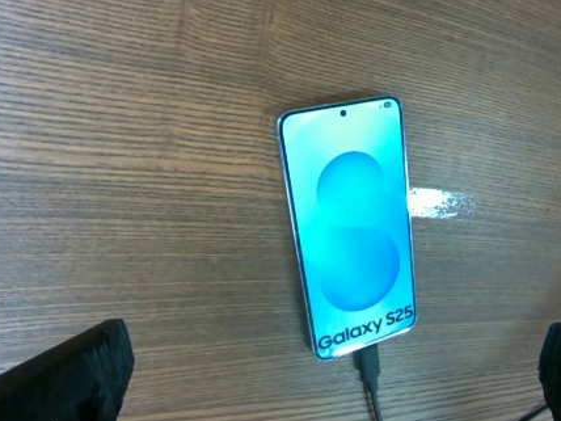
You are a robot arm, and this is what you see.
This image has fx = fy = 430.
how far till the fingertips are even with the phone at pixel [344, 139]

Roughly 14.0 cm ahead of the tips.

